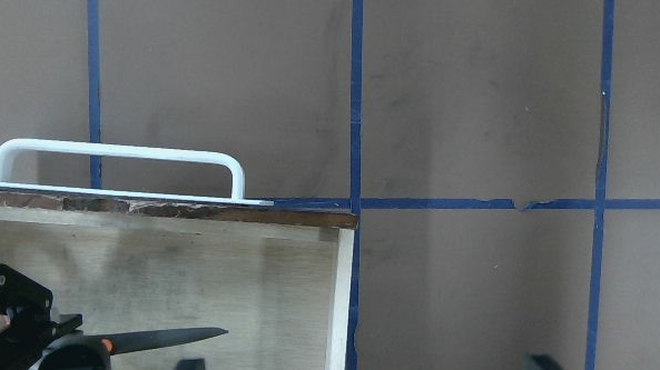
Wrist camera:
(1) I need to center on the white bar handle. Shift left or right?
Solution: left
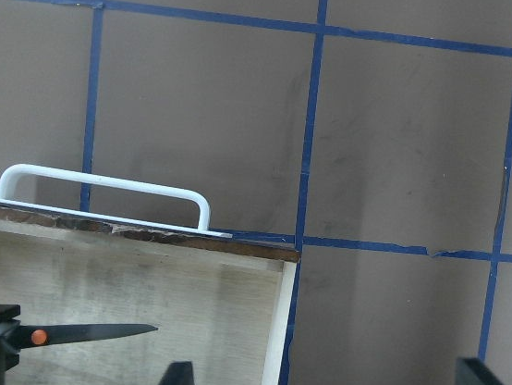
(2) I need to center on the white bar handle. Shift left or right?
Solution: left
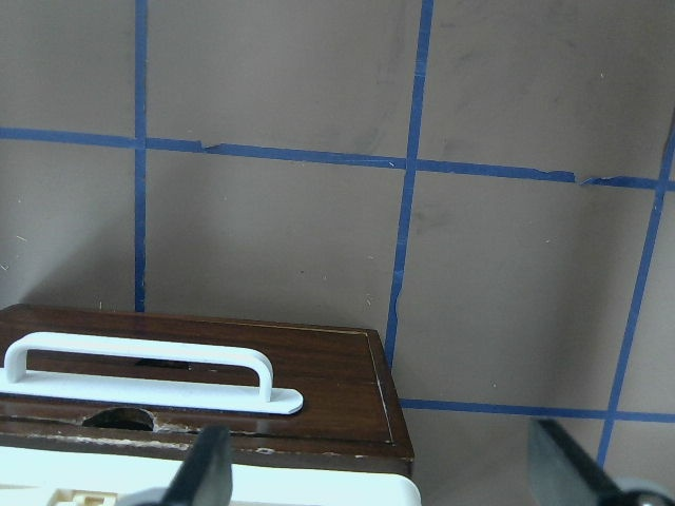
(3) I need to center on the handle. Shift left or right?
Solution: left
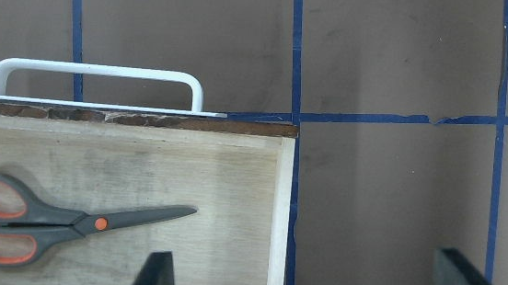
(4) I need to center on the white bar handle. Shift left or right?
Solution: left
